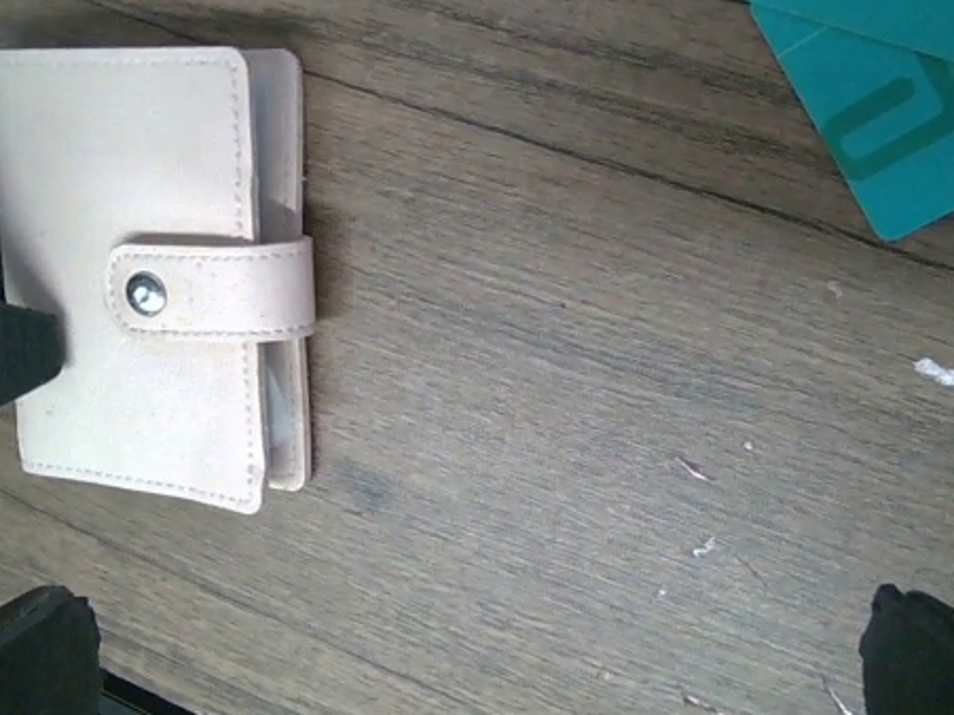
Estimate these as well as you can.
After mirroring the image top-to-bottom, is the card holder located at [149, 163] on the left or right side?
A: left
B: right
A: left
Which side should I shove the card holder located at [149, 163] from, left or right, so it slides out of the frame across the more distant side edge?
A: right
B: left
B: left
